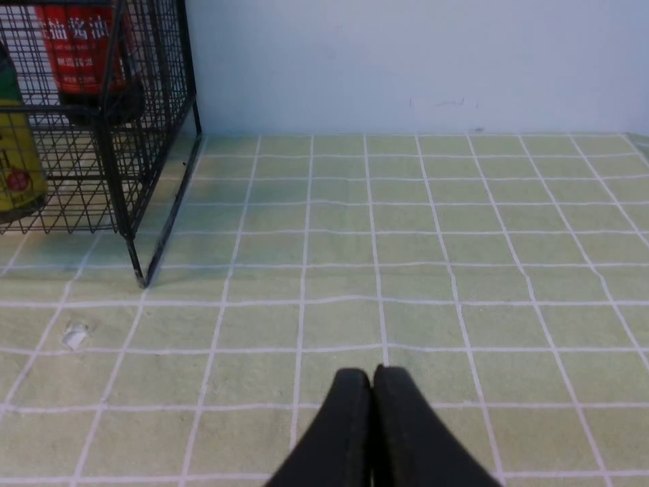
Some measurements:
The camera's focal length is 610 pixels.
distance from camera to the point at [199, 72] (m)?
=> 0.564 meters
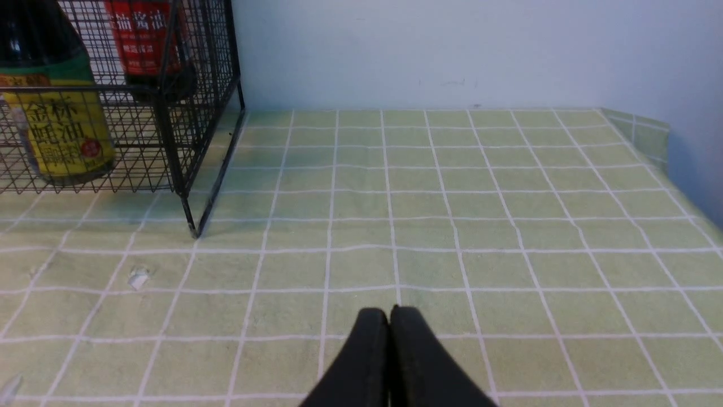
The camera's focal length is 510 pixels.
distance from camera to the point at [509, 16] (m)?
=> 0.539 meters
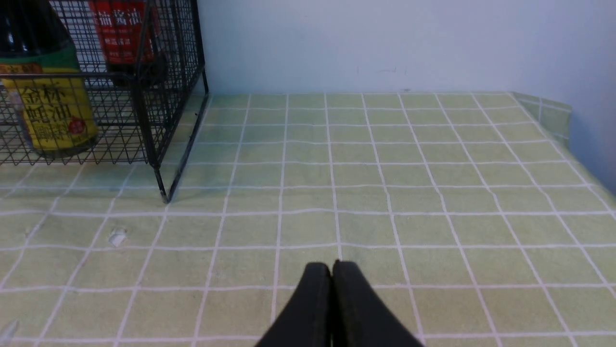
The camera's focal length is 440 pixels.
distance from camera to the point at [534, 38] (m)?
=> 0.559 meters
